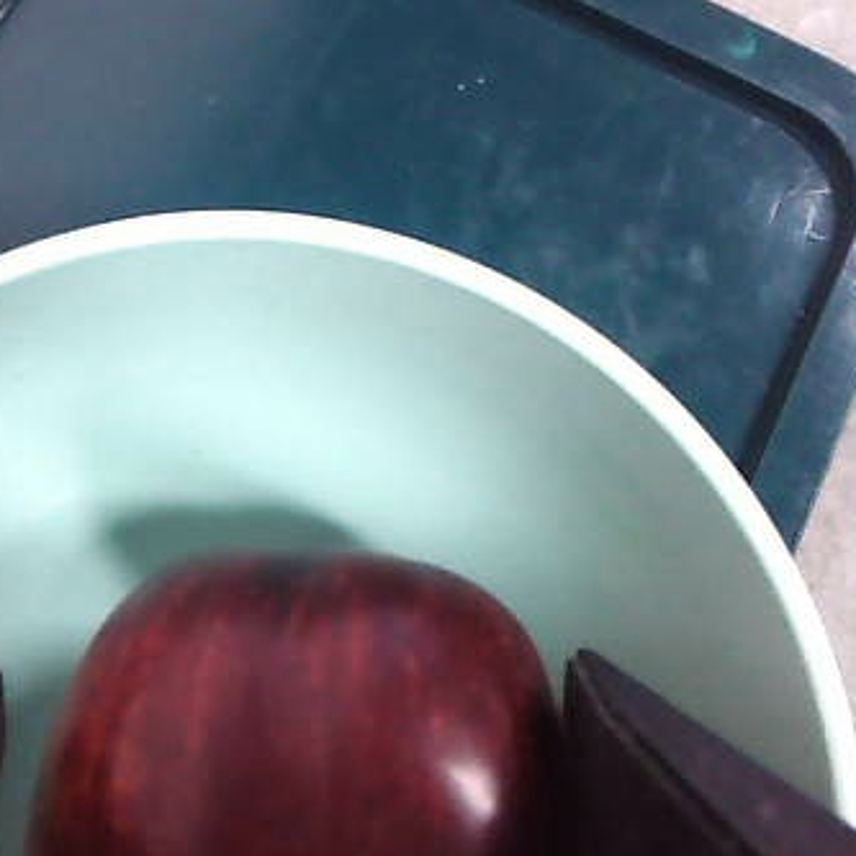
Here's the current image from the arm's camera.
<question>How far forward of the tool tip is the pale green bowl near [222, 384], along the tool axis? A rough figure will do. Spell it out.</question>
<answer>Forty-five millimetres</answer>
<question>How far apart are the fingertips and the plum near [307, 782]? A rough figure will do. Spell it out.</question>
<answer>Twenty-two millimetres</answer>
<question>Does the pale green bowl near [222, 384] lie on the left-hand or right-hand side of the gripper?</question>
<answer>Left</answer>
